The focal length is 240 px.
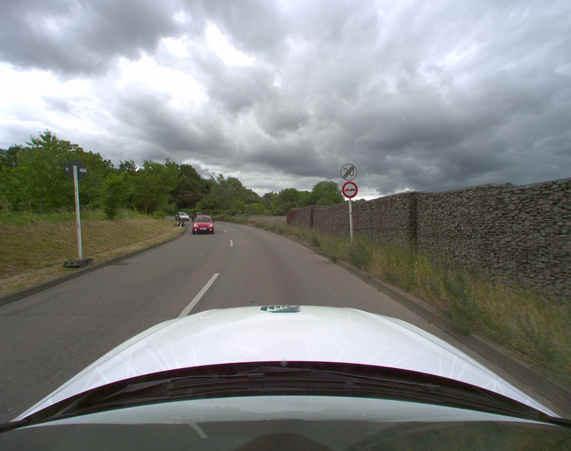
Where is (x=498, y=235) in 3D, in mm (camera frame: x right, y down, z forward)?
(3594, 159, 4285)

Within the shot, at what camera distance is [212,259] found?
8.81 meters

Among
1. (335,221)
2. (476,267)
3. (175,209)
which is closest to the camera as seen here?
(476,267)

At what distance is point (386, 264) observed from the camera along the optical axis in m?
5.48

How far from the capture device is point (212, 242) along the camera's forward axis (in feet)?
45.3

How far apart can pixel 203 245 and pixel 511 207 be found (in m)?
11.7

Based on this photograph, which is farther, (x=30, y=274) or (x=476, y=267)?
(x=30, y=274)

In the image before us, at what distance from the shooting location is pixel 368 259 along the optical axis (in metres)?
6.10

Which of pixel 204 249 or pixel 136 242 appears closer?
pixel 204 249

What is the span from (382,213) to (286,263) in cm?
349

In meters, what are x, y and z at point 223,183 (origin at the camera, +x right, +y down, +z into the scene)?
(-16.09, -10.61, 61.59)

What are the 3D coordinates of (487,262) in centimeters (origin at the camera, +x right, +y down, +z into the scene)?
(355, 63, 446)

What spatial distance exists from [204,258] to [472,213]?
7.93 meters

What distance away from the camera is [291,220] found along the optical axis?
2107 cm

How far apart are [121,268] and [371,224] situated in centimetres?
828

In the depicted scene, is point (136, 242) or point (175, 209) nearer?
point (136, 242)

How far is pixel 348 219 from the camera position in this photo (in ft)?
34.7

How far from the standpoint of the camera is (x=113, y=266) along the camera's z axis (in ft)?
24.9

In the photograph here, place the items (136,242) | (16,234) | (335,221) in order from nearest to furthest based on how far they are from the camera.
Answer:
1. (16,234)
2. (335,221)
3. (136,242)

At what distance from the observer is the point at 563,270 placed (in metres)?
3.38

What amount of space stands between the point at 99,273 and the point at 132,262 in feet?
4.83

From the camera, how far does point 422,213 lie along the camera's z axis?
646 centimetres

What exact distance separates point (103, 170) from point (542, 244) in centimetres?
6238
